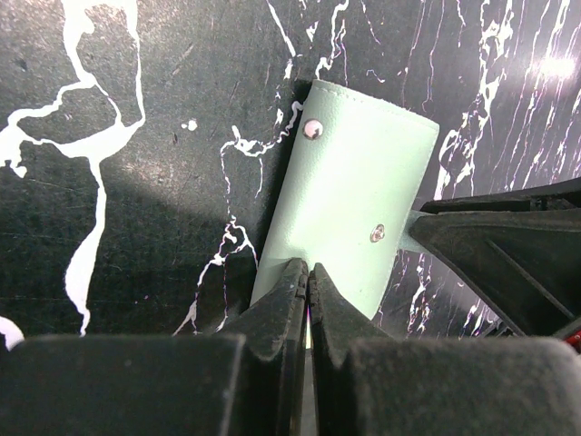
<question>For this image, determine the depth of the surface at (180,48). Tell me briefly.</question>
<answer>Roughly 10.1 cm from the viewpoint.</answer>
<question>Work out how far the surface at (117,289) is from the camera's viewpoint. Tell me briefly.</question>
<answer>11.0 cm from the camera.</answer>
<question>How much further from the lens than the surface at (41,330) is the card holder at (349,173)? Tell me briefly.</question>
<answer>It's 4.2 cm farther away.</answer>
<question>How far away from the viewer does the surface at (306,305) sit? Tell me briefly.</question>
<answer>Approximately 12.6 cm.</answer>
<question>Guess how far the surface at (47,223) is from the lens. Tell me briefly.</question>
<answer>Its depth is about 9.3 cm.</answer>
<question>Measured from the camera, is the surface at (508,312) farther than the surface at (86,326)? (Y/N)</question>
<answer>Y.</answer>
